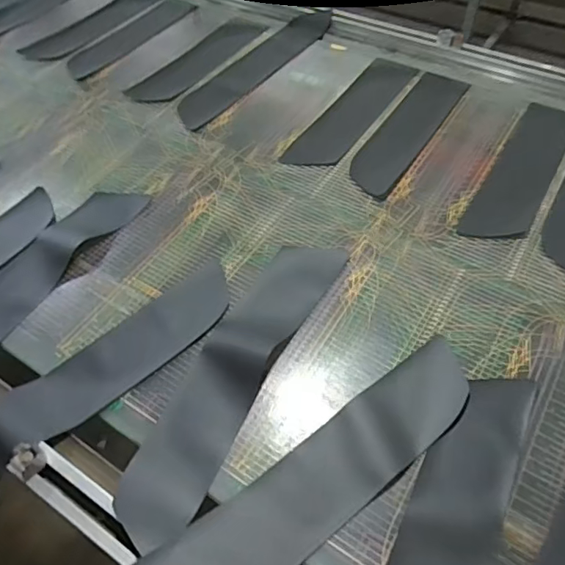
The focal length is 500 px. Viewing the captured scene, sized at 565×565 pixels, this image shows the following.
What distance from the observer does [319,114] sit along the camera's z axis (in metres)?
1.177

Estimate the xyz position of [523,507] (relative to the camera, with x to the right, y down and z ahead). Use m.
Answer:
(0.309, 0.288, 0.644)

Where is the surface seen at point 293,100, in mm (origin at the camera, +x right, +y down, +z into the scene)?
(26, -441, 1217)

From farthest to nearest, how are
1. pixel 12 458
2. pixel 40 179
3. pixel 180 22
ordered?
1. pixel 180 22
2. pixel 40 179
3. pixel 12 458

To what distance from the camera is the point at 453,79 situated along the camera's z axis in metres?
1.246

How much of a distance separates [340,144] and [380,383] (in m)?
0.566

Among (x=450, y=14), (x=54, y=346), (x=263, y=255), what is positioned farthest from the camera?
(x=450, y=14)

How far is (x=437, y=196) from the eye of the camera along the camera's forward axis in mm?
982

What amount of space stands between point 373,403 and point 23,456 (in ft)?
1.589

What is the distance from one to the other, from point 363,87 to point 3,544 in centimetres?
151.8

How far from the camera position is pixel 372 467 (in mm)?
675

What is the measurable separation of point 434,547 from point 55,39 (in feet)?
5.624

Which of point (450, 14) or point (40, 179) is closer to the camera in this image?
point (40, 179)

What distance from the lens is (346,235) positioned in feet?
3.064

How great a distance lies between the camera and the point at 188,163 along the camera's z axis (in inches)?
42.61

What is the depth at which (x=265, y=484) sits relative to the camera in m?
0.675

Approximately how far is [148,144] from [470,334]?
0.795m

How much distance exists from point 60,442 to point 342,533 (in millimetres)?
408

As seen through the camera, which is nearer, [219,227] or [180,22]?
[219,227]

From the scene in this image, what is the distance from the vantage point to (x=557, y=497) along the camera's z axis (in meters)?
0.648

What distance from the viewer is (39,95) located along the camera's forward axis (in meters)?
1.298

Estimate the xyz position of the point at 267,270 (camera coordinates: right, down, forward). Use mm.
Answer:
(-27, -21, 892)

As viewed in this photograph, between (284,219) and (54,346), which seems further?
(284,219)
